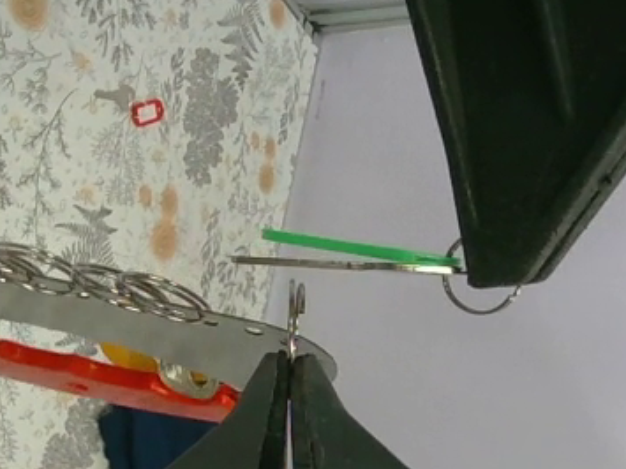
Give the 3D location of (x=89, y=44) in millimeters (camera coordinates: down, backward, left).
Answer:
(-168, -615, 199)

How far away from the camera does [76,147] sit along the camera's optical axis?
606 mm

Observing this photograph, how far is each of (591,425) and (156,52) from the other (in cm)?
60.0

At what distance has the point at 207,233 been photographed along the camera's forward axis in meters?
0.79

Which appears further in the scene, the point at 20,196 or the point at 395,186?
the point at 395,186

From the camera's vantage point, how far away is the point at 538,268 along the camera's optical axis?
139 millimetres

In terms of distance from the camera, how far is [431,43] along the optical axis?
0.454ft

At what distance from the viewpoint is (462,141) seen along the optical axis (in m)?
0.14

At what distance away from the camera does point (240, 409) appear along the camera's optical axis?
10.2cm

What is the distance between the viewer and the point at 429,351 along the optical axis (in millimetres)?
834

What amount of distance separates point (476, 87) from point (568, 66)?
0.058 ft

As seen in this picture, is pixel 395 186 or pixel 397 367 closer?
pixel 397 367

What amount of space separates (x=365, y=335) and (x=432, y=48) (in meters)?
0.76

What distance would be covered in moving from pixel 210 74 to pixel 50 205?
0.900 feet

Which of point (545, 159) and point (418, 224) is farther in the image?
point (418, 224)

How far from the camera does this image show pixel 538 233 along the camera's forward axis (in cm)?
13.4

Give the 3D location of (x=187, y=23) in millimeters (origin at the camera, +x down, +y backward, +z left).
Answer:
(-224, -740, 133)
